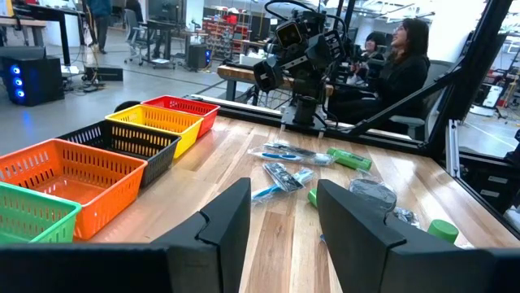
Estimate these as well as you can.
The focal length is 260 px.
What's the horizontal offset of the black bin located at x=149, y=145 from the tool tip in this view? That's 213 millimetres to the left.
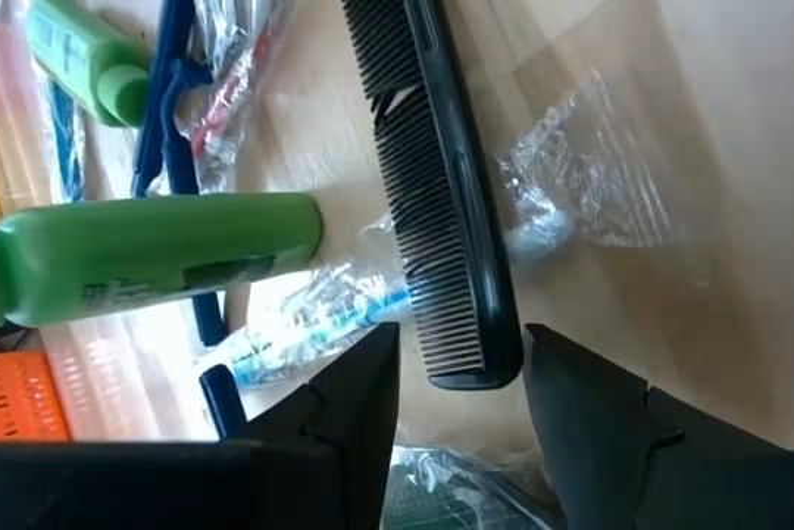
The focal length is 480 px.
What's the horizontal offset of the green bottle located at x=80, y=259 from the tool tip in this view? That's 83 millimetres to the left.
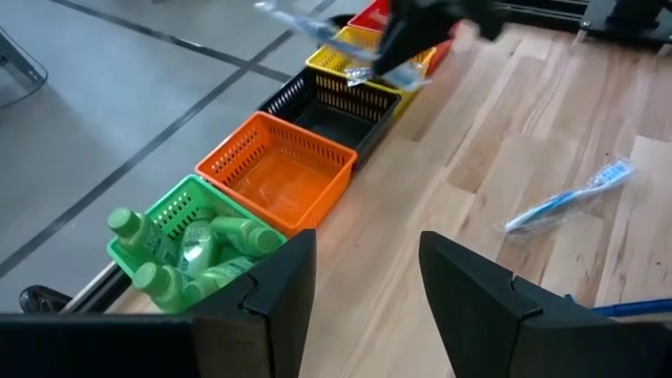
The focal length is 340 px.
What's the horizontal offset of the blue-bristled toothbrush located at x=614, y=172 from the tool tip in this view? That's 292 millimetres to the right.
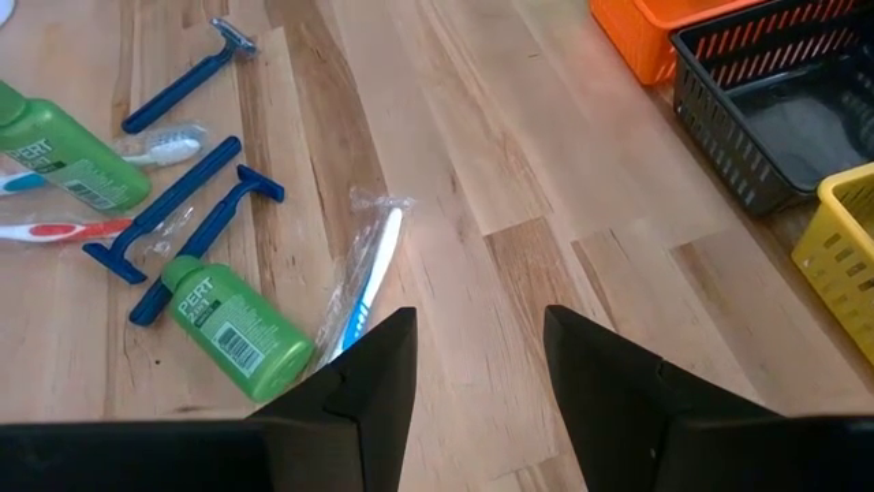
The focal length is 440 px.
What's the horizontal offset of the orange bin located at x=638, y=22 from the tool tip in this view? That's 102 millimetres to the right.
